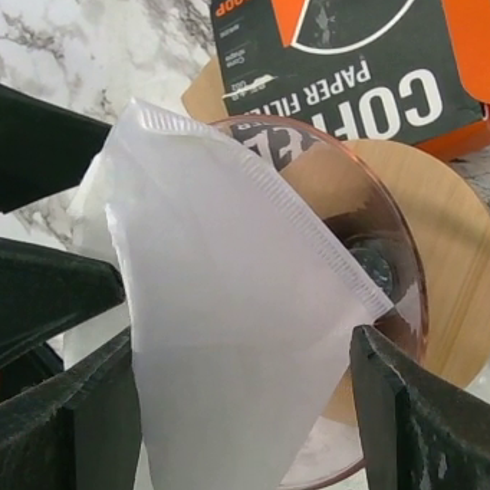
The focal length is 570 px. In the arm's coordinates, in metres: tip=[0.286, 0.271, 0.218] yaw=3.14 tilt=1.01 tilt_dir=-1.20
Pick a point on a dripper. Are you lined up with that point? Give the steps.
Dripper: pixel (454, 246)
Where the gripper would land if lowered straight down: (278, 333)
Gap right in the picture: about 0.031 m
Gap up in the picture: about 0.027 m
Picture right, in the arm's axes = (cos(yaw), sin(yaw)) = (cos(3.14), sin(3.14)) = (-1.000, 0.002)
Picture up, in the arm's axes = (-sin(yaw), cos(yaw)) = (-0.002, -1.000)
Move = gap right * picture right + gap up * picture up = 0.031 * (-1.000, 0.002) + 0.027 * (-0.002, -1.000) = (-0.031, -0.027) m
New position = tip + move = (0.286, 0.271) + (-0.031, -0.027) = (0.255, 0.244) m
Distance to move = sqrt((-0.031)^2 + (-0.027)^2) = 0.041 m
Lined up (within 0.02 m)? 0.041 >= 0.02, so no
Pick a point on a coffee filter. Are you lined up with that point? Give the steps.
Coffee filter: pixel (224, 232)
Where the gripper would land if lowered straight down: (278, 333)
Gap right in the picture: about -0.011 m
Gap up in the picture: about 0.029 m
Picture right, in the arm's axes = (cos(yaw), sin(yaw)) = (cos(3.14), sin(3.14)) = (-1.000, 0.002)
Picture up, in the arm's axes = (-sin(yaw), cos(yaw)) = (-0.002, -1.000)
Move = gap right * picture right + gap up * picture up = -0.011 * (-1.000, 0.002) + 0.029 * (-0.002, -1.000) = (0.011, -0.029) m
New position = tip + move = (0.286, 0.271) + (0.011, -0.029) = (0.297, 0.242) m
Distance to move = sqrt(0.011^2 + (-0.029)^2) = 0.031 m
Lined up (within 0.02 m)? 0.031 >= 0.02, so no
